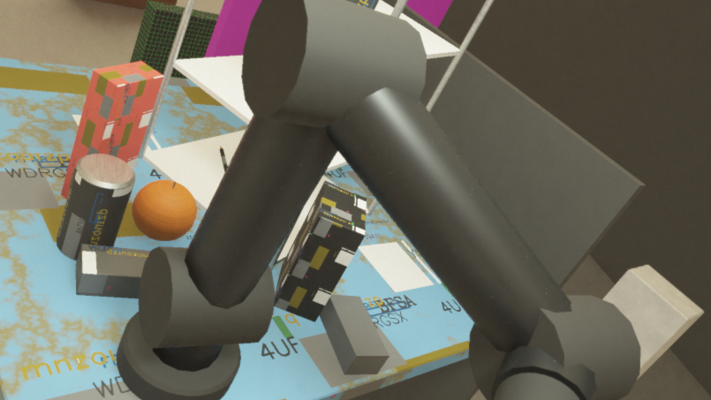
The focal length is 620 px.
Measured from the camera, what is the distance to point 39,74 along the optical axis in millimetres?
1038

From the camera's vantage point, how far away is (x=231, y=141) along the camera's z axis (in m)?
1.128

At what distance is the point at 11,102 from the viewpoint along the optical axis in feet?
3.084

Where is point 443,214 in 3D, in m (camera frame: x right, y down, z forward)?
(0.067, 0.011, 0.475)

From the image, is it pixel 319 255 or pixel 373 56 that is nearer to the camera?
pixel 373 56

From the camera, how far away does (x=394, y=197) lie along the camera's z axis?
47.8 cm

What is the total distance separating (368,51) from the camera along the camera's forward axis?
1.450 feet

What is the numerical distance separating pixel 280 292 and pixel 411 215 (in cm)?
38.5

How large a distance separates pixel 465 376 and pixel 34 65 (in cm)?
92.2

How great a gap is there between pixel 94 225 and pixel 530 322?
49.5 centimetres

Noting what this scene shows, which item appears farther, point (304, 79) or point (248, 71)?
point (248, 71)

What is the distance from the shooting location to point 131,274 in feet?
2.345

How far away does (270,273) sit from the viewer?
0.637 m

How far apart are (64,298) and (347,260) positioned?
0.333 m

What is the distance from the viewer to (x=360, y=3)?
31.83 inches

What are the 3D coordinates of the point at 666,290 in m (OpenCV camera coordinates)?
(0.913, 0.264, 1.852)

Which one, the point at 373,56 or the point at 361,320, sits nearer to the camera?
the point at 373,56
